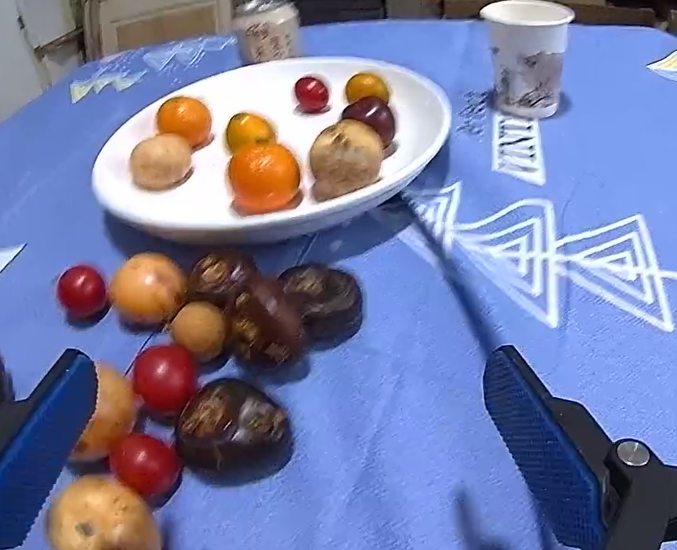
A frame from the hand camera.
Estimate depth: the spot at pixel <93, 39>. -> 136.7 centimetres
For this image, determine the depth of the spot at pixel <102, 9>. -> 130.4 centimetres
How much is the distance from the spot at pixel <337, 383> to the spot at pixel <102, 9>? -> 164.2 centimetres
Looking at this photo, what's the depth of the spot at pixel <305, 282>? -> 22.7 centimetres
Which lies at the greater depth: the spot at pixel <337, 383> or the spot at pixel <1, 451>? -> The spot at pixel <337, 383>
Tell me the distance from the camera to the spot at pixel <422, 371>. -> 20.7 centimetres
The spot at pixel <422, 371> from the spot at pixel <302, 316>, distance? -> 5.8 centimetres
